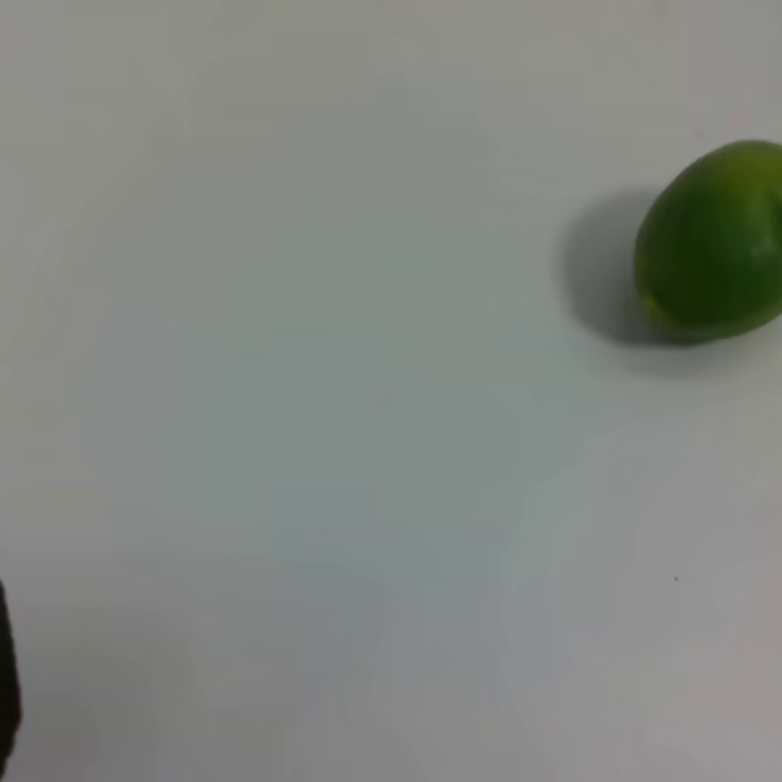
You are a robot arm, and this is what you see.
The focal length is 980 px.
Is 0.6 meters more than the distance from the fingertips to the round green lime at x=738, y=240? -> Yes
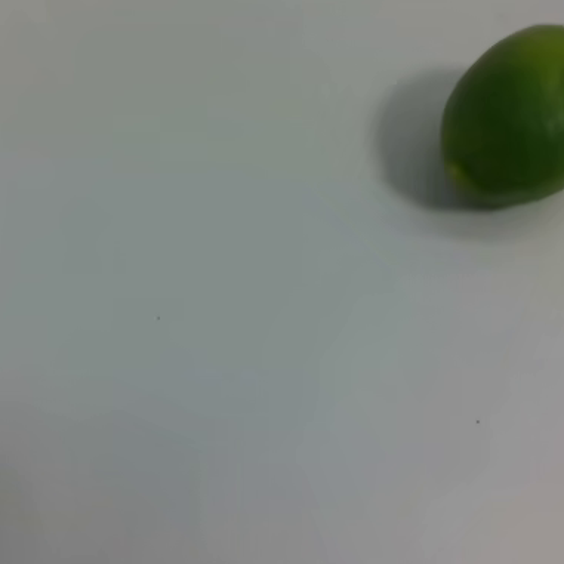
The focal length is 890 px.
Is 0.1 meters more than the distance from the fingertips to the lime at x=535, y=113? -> No
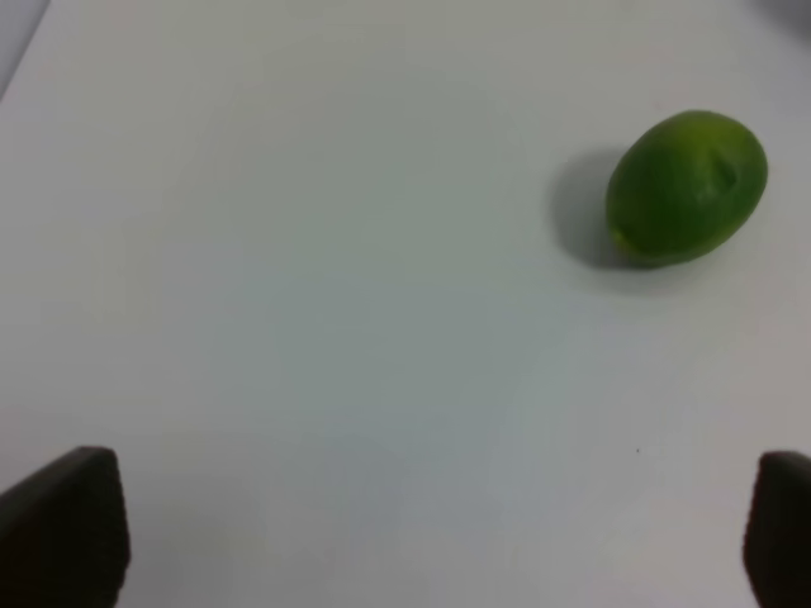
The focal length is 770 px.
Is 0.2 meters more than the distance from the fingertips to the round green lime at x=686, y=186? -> No
